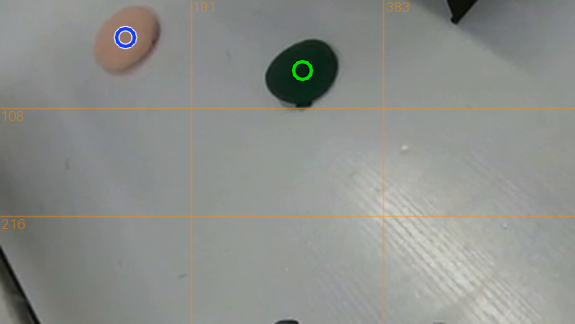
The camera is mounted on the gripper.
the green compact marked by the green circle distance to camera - 47 cm
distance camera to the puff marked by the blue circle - 55 cm
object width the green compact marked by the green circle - 5 cm
